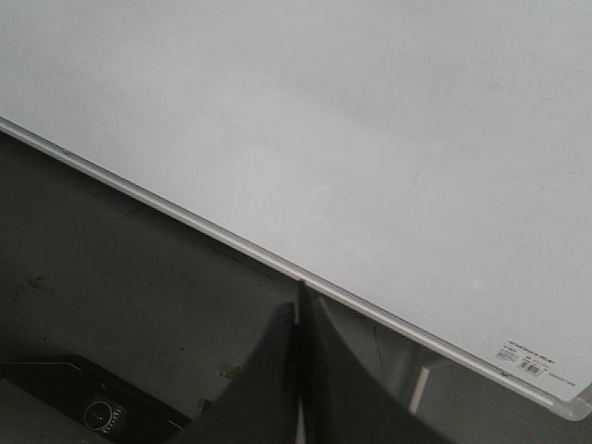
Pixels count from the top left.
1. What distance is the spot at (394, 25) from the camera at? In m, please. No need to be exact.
0.33 metres
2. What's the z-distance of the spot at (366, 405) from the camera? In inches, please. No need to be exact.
3 inches
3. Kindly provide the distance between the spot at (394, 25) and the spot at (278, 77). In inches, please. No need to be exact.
4 inches
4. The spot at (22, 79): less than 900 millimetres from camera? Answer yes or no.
Yes
